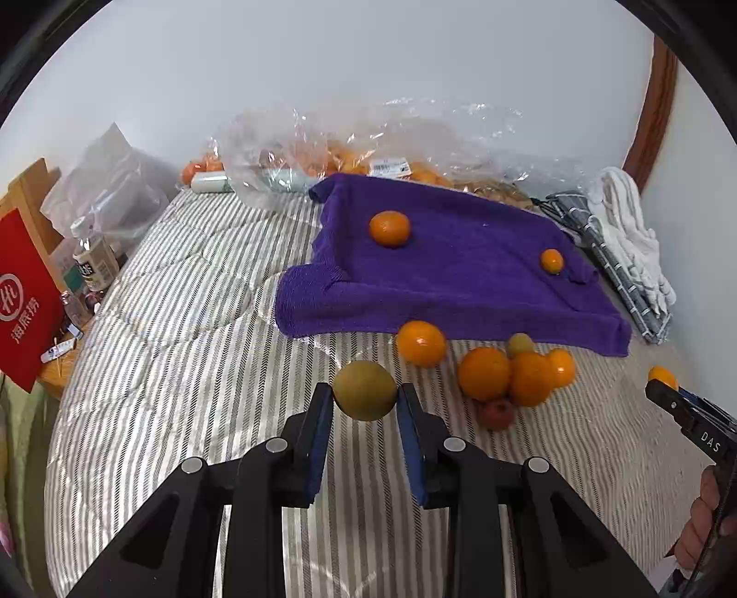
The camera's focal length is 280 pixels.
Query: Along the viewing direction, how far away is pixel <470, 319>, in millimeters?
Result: around 210 millimeters
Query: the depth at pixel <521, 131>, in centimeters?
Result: around 37.5 centimeters
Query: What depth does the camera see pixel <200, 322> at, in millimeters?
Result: around 201 millimeters
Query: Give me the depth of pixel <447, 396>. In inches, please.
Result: around 7.5 inches
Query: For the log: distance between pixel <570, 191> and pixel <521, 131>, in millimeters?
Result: around 146 millimeters
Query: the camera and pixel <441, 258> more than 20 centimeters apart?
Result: yes
